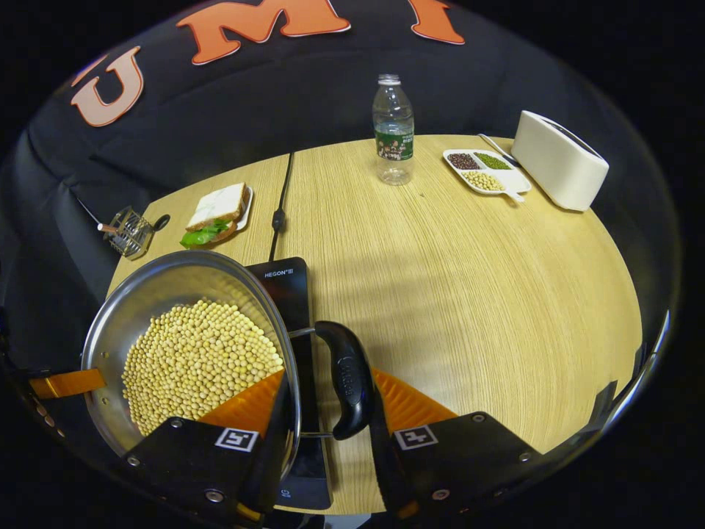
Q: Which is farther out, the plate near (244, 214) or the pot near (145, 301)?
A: the plate
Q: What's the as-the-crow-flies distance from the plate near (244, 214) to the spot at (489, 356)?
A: 34.7 cm
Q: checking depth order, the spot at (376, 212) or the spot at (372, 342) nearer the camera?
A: the spot at (372, 342)
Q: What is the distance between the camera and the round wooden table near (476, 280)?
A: 21.1 cm
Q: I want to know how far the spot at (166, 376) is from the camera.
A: 14.5 cm
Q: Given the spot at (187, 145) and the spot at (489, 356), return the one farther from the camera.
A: the spot at (187, 145)
